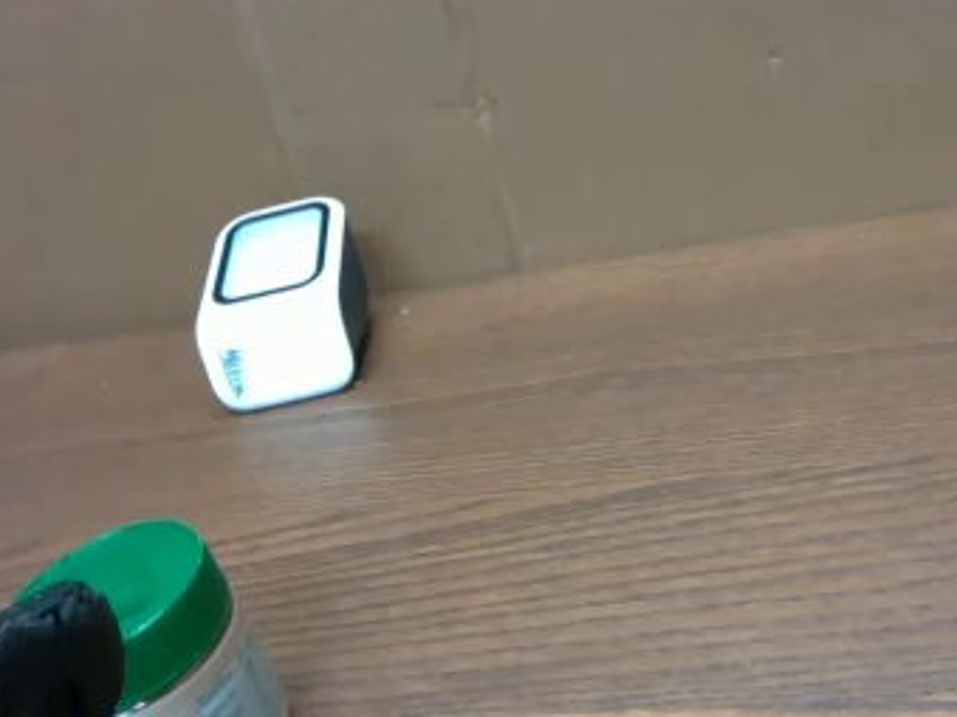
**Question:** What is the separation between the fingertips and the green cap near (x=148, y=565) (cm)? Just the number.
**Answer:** 24.5

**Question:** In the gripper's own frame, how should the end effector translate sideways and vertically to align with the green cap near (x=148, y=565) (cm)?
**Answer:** left 13.4, down 13.0

